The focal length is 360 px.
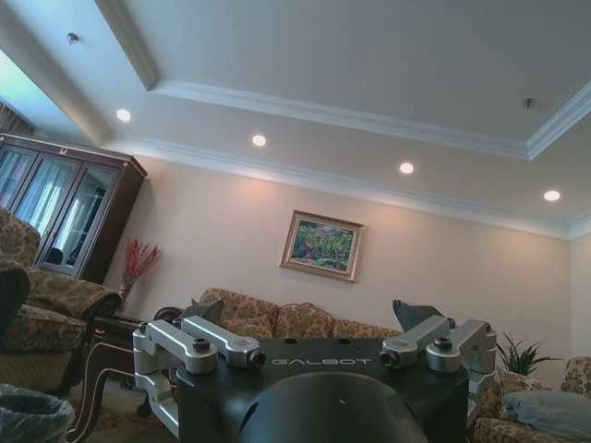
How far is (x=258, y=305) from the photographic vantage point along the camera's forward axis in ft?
11.173

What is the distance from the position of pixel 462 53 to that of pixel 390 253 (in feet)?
6.709

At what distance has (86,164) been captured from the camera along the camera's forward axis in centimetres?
381.7

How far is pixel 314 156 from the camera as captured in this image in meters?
3.842

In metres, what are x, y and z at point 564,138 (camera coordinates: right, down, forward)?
(2.102, -0.655, 2.740)

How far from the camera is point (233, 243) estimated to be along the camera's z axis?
391.0 centimetres

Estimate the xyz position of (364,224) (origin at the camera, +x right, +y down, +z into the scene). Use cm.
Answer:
(79.9, 0.6, 392.8)

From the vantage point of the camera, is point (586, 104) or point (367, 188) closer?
point (586, 104)

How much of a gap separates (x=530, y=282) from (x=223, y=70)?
11.992 ft

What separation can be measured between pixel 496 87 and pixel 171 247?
3.318 metres

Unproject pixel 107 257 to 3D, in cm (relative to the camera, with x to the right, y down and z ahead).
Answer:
(-191.9, 35.5, 377.2)

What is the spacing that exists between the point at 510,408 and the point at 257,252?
8.396 feet

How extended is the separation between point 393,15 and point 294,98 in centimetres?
117.2

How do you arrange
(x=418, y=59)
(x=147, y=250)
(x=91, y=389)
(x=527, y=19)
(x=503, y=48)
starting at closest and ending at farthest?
(x=91, y=389)
(x=527, y=19)
(x=503, y=48)
(x=418, y=59)
(x=147, y=250)

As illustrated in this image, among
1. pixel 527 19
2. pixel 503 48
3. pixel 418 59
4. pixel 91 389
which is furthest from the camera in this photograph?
pixel 418 59

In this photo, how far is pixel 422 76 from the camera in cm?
264.0

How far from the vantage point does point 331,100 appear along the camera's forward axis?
3.119 m

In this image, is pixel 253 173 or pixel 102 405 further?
pixel 253 173

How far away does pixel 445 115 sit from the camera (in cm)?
297.1

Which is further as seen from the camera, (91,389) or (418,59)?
(418,59)

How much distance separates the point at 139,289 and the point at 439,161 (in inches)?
128.11

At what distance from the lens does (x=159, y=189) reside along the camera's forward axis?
13.610ft

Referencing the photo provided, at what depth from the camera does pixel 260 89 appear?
3.214 m
